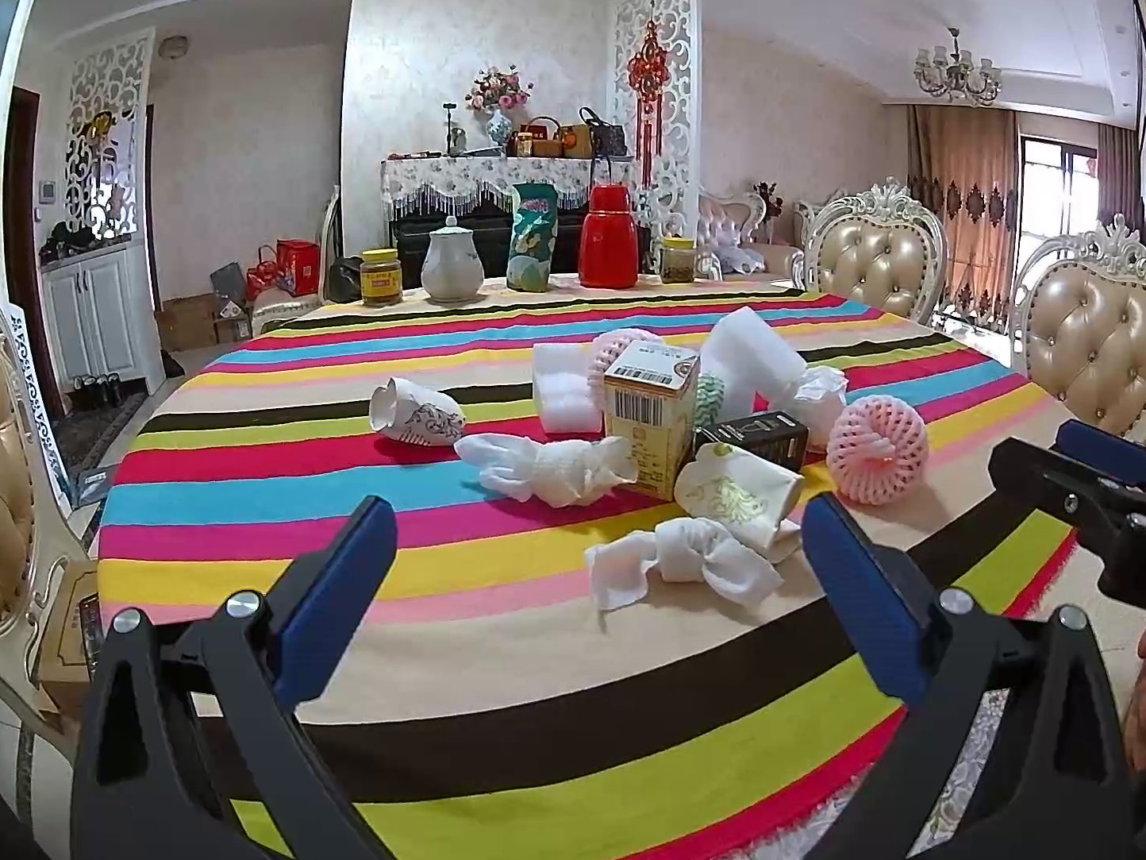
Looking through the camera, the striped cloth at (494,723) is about 165 millimetres away.
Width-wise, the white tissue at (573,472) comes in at 39 millimetres.
